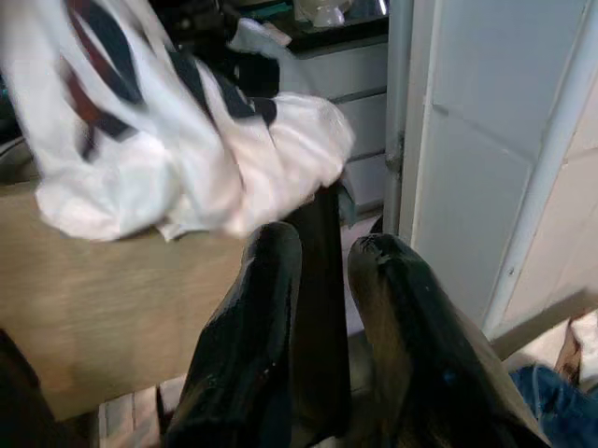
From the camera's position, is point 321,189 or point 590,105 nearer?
point 590,105

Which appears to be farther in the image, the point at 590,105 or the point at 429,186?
the point at 429,186

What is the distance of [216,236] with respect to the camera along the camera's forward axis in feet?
1.399

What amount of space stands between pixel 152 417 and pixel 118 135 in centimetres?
40.2

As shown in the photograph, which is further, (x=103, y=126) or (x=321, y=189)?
(x=321, y=189)

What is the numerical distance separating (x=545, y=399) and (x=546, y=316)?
0.104 meters

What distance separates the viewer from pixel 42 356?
44.6cm

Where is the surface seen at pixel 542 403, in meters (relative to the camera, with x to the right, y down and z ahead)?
(0.196, 0.150, 0.300)

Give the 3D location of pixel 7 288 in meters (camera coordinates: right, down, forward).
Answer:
(-0.304, 0.074, 0.388)

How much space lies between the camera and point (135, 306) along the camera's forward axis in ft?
1.446

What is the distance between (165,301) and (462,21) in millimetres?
411

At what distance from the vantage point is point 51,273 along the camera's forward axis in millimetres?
391

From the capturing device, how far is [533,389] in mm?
303

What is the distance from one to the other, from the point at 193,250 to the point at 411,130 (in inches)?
10.54

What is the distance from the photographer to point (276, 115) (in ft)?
1.291

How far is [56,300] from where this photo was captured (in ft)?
1.341

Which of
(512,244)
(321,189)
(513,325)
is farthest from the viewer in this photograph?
(321,189)

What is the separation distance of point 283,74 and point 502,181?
0.859 ft

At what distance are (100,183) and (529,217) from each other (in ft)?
1.167

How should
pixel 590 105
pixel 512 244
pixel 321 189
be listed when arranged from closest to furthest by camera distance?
pixel 590 105 < pixel 512 244 < pixel 321 189

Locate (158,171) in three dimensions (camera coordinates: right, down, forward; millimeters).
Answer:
(-122, -40, 325)

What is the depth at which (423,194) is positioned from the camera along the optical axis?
0.398 meters

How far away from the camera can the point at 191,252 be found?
42.5 cm
